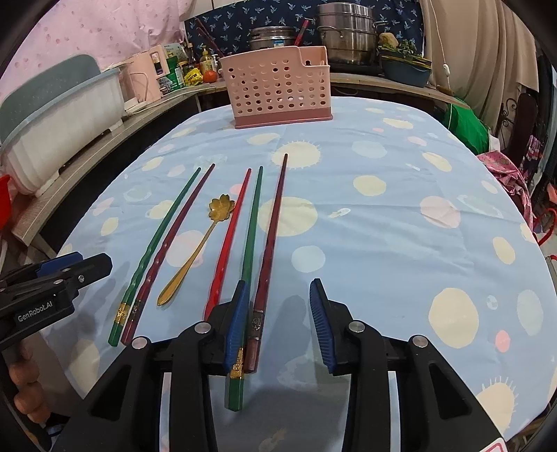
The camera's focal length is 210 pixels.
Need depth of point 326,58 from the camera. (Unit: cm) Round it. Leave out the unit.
29
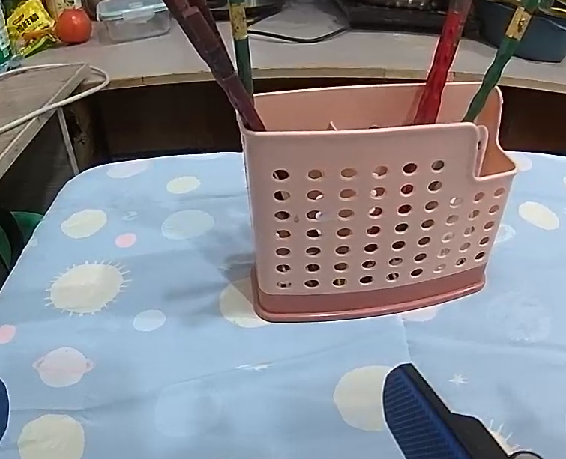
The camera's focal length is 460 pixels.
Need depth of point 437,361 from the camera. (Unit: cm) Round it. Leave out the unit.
30
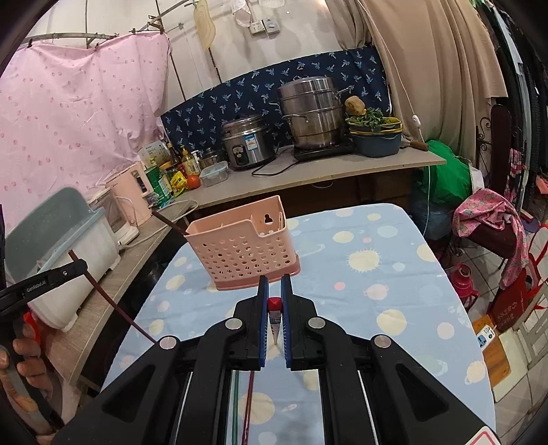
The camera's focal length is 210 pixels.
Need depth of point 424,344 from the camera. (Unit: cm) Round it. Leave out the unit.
21
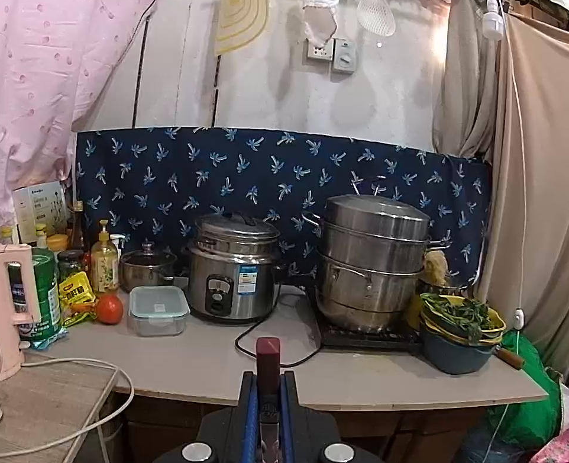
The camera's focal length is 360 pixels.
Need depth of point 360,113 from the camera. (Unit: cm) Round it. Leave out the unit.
126
